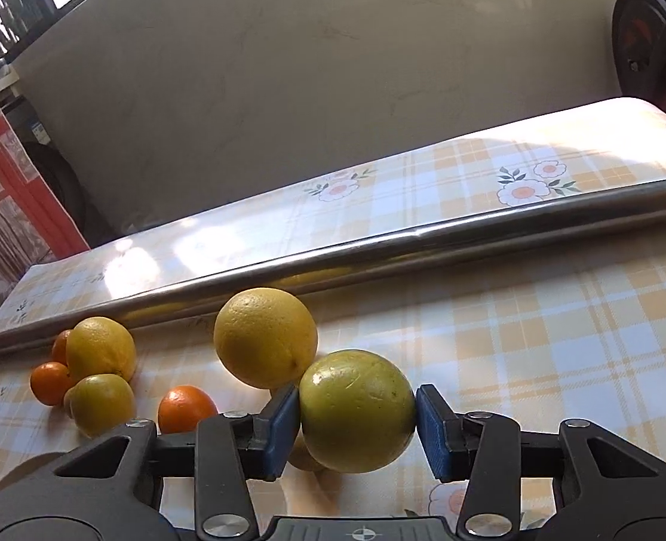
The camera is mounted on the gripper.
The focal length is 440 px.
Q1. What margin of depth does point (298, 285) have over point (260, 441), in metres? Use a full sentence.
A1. Point (298, 285) is farther from the camera than point (260, 441) by 0.197 meters.

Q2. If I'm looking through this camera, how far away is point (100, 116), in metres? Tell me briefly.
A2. The photo places point (100, 116) at a depth of 1.455 meters.

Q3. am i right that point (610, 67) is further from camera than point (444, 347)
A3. Yes.

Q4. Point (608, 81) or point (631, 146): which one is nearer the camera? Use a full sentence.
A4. Out of point (608, 81) and point (631, 146), closest to the camera is point (631, 146).

